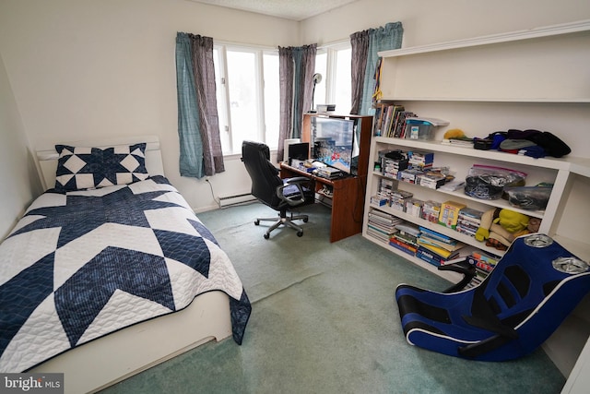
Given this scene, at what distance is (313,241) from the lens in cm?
287

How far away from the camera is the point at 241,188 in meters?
3.90

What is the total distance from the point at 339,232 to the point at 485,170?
1386mm

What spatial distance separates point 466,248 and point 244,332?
76.8 inches

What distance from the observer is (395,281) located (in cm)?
224

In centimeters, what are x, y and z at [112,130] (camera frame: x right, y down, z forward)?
(-195, -71, 290)

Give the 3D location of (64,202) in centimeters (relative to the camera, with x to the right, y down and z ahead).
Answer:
(-183, 4, 216)

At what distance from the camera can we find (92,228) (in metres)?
1.69

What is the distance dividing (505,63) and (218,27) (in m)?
2.91

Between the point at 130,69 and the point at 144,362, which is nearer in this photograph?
the point at 144,362

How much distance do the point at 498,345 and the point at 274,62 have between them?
3767 mm

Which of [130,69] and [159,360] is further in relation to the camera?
[130,69]

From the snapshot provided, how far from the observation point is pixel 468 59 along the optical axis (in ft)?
6.96

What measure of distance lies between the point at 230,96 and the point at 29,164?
218 cm

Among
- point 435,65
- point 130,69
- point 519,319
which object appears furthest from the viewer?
point 130,69

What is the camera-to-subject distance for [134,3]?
8.90ft

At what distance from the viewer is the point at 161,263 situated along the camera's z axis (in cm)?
144

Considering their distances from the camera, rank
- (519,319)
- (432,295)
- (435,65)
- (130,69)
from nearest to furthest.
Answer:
(519,319)
(432,295)
(435,65)
(130,69)

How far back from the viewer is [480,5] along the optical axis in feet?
6.62

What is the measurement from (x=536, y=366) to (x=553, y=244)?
70 cm

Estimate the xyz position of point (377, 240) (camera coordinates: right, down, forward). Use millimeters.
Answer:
(860, 452, 2826)

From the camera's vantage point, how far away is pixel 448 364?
5.08 ft
